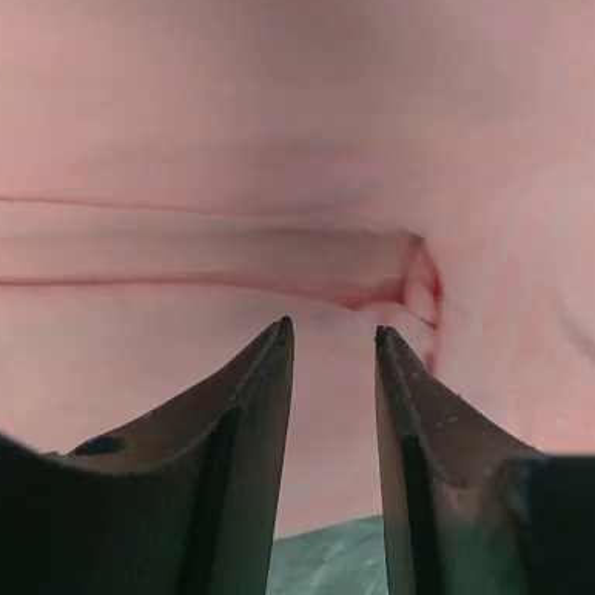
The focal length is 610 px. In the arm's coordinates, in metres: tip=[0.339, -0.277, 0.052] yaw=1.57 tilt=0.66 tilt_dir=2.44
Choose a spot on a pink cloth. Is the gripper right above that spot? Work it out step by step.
Pink cloth: pixel (529, 130)
Going straight down, the gripper lands at: (280, 280)
Error right in the image ≈ 0.086 m
Error up in the image ≈ 0.039 m
Image right, in the arm's axes = (cos(yaw), sin(yaw)) = (cos(1.57), sin(1.57)) = (0.001, 1.000)
Image up, in the arm's axes = (-sin(yaw), cos(yaw)) = (-1.000, 0.001)
Move = error right × image right + error up × image up = 0.086 × (0.001, 1.000) + 0.039 × (-1.000, 0.001) = (-0.039, 0.086) m
Goal = tip + move = (0.339, -0.277) + (-0.039, 0.086) = (0.300, -0.191) m
Distance to move = √((-0.039)² + 0.086²) = 0.094 m
Lined up (within 0.02 m)? 0.094 ≥ 0.02, so no
